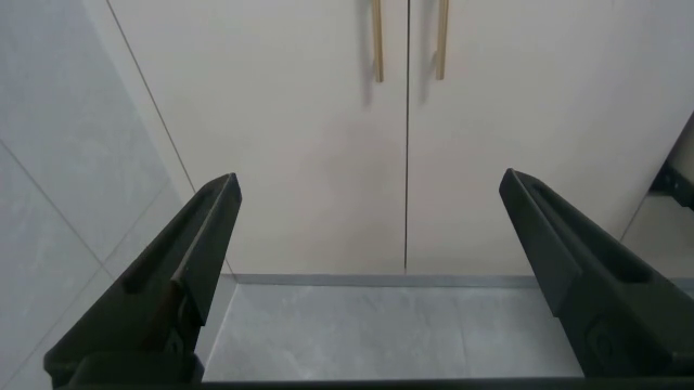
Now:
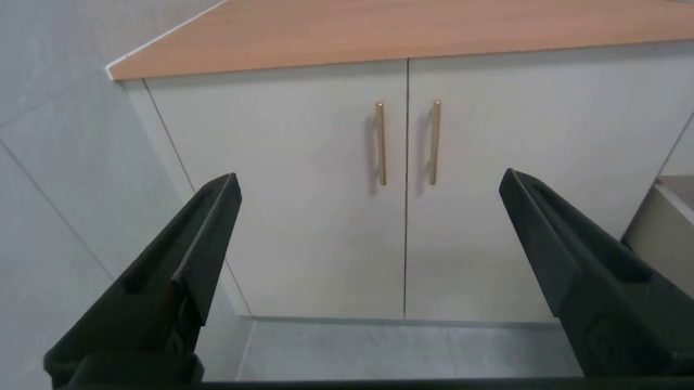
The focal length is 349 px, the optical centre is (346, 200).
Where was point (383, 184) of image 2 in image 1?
[380, 82]
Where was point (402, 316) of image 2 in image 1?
[403, 271]
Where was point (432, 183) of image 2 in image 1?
[439, 78]
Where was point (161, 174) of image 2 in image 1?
[114, 78]
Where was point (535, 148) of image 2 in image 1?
[565, 31]
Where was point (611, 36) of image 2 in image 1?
out of view
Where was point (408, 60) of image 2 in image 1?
out of view
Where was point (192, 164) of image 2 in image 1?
[152, 64]
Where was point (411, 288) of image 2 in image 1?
[413, 233]
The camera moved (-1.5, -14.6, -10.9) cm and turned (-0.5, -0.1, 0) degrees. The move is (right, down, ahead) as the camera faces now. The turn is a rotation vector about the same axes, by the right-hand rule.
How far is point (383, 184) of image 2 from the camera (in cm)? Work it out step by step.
Match in image 1: (380, 82)
Lens distortion: small
Corrected for the turn = (380, 82) rotated by (0.5, 0.1, 0) degrees = (381, 79)
Parallax in y = 79 - 184 = -105 px
Pixels from centre = 79 - 200 = -121 px
Depth = (focal length * move down - pixels from centre * move ahead) / parallax = (349 * (-14.6) - (-121) * (-10.9)) / (-105) = (-5095.4 - 1318.9) / (-105) = -6414.3 / (-105) = 61.1 cm
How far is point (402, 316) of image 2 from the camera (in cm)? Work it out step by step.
Match in image 1: (403, 271)
Lens distortion: small
Corrected for the turn = (403, 271) rotated by (0.5, 0.1, 0) degrees = (404, 268)
Parallax in y = 268 - 316 = -48 px
Pixels from centre = 268 - 200 = 68 px
Depth = (focal length * move down - pixels from centre * move ahead) / parallax = (349 * (-14.6) - 68 * (-10.9)) / (-48) = (-5095.4 - (-741.2)) / (-48) = -4354.2 / (-48) = 90.7 cm
